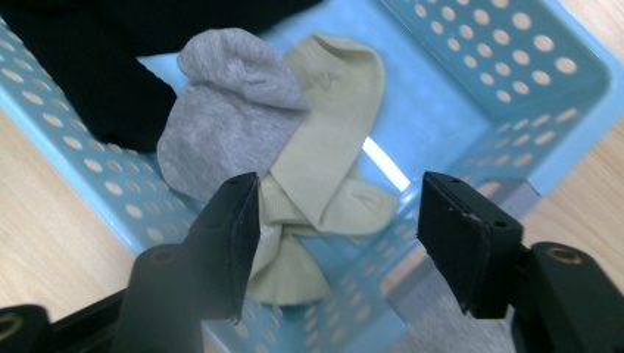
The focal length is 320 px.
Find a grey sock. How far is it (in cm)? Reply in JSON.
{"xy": [239, 109], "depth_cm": 20.7}
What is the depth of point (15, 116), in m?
0.142
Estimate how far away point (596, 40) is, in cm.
13.9
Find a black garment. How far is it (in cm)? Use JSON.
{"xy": [86, 37], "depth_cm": 20.6}
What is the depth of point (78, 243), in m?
0.221
